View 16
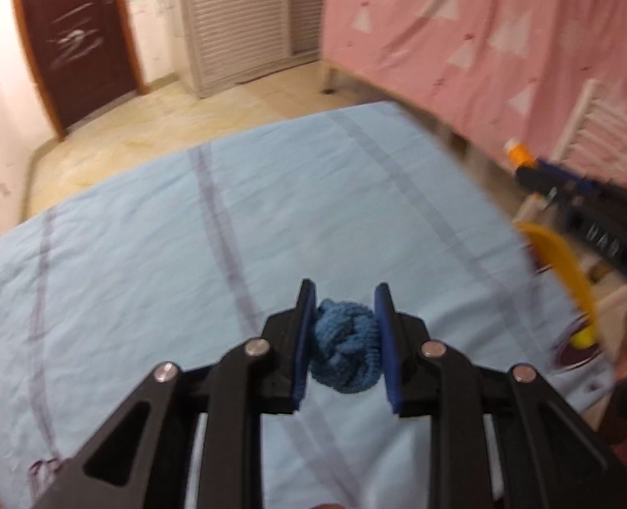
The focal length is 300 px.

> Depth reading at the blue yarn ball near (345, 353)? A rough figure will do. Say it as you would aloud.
nine centimetres
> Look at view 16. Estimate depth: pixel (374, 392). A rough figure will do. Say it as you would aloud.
sixteen centimetres
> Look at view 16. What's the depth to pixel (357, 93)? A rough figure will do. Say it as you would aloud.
one hundred seventy-three centimetres
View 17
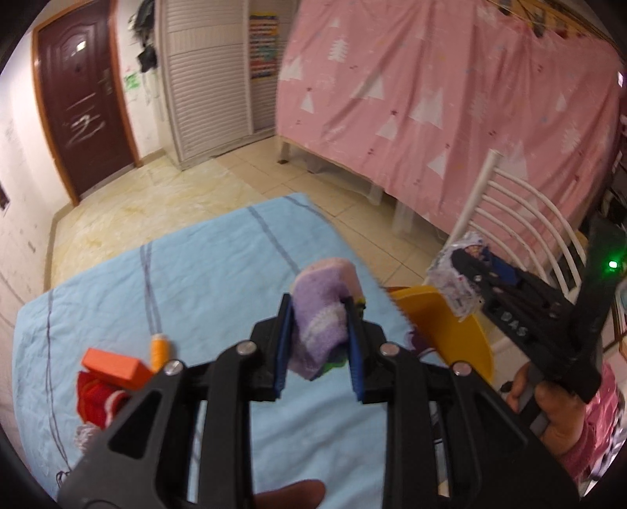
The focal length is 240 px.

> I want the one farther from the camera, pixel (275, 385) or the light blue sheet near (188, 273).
the light blue sheet near (188, 273)
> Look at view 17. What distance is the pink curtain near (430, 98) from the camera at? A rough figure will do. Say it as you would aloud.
ninety-five centimetres
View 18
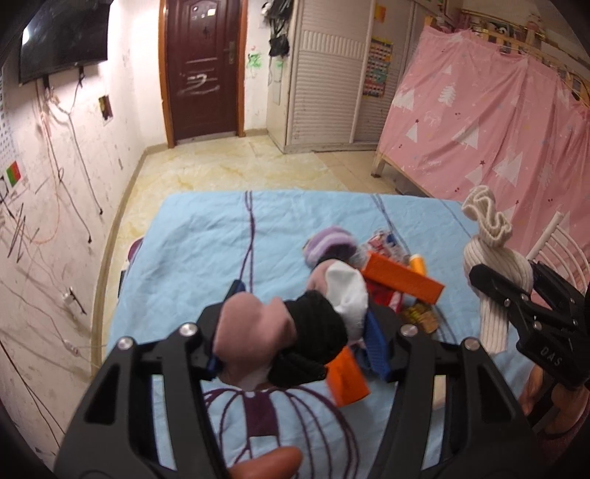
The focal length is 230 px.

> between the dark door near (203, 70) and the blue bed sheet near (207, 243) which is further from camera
the dark door
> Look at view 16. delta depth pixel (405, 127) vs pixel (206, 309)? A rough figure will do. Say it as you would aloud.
eleven centimetres
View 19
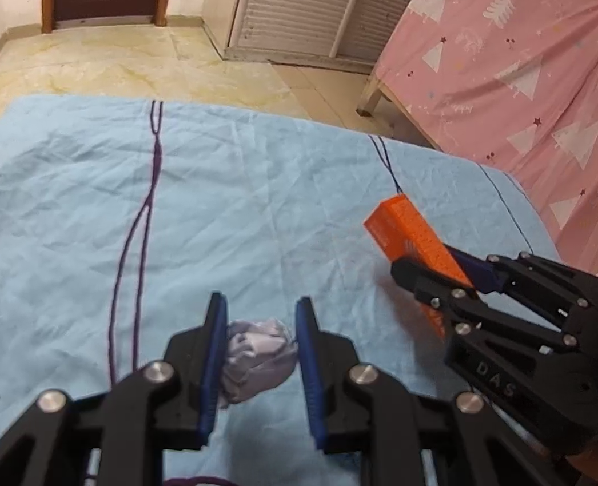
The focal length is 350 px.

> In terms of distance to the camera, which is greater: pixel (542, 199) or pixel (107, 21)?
pixel (107, 21)
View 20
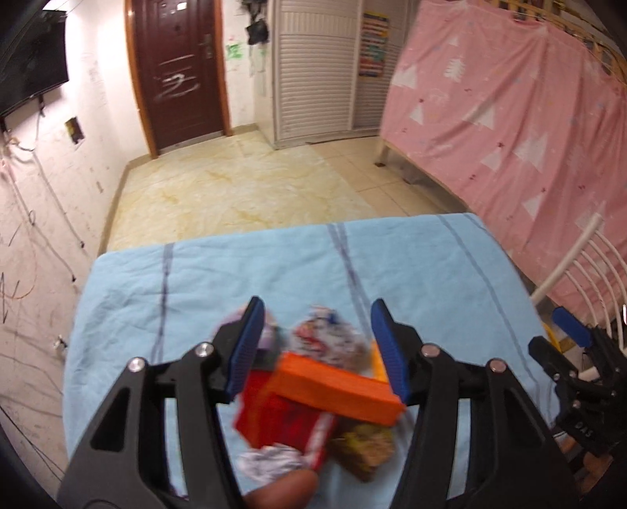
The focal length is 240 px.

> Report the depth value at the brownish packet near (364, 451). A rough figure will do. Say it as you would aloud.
twelve centimetres
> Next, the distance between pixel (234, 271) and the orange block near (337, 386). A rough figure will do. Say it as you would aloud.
sixteen centimetres
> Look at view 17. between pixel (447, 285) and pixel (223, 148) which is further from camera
pixel (223, 148)
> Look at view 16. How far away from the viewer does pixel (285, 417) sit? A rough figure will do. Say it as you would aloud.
sixteen centimetres
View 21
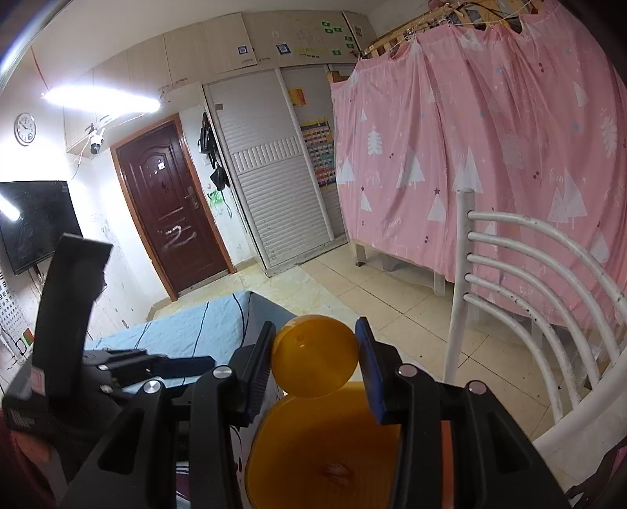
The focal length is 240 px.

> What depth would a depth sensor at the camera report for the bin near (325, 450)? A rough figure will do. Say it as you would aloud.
thirty-six centimetres
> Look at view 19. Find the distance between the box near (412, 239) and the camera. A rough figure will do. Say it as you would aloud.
nineteen centimetres
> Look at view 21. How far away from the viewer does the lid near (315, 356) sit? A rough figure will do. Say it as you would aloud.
ten centimetres
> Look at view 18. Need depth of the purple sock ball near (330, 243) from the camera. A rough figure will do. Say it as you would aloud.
twenty-three centimetres
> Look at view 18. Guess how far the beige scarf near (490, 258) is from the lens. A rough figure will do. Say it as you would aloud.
twelve centimetres
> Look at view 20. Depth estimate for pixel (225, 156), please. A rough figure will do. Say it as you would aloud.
one hundred ninety-two centimetres
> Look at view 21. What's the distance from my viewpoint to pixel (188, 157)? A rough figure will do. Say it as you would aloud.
two hundred eighteen centimetres
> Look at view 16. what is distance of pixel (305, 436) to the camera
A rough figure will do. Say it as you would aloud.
fifteen centimetres
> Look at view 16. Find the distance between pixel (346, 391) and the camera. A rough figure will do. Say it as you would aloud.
ten centimetres
